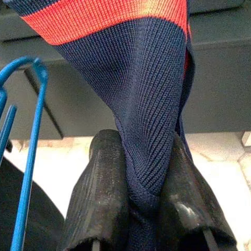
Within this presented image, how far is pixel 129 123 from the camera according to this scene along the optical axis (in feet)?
0.222

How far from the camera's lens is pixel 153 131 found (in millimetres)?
61

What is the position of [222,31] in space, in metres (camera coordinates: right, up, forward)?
(0.218, 0.212, 0.479)

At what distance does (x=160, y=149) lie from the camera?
0.061 m

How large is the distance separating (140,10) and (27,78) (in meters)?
0.547

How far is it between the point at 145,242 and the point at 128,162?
2.5cm

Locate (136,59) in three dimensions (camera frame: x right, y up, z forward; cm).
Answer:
(0.3, 2.1, 6.7)

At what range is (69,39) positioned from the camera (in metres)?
0.073

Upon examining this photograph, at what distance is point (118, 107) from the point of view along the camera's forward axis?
8.7cm

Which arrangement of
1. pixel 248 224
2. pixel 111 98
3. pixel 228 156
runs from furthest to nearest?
pixel 228 156 > pixel 248 224 > pixel 111 98

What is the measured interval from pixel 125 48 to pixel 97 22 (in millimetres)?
12

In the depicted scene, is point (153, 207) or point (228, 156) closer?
point (153, 207)

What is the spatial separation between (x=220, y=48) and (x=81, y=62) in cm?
44.6

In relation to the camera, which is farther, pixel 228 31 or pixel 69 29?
pixel 228 31

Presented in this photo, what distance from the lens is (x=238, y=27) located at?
1.567ft

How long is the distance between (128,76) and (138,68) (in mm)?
13

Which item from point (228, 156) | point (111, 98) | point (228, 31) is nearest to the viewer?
point (111, 98)

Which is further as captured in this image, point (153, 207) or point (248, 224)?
point (248, 224)

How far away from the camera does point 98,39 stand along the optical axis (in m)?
0.072

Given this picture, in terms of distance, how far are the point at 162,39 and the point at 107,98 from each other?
0.036 m

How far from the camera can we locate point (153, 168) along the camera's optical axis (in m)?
0.061

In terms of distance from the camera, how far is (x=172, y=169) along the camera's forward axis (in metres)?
0.063

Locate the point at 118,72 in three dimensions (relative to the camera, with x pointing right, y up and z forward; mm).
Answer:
(-3, 20, 79)
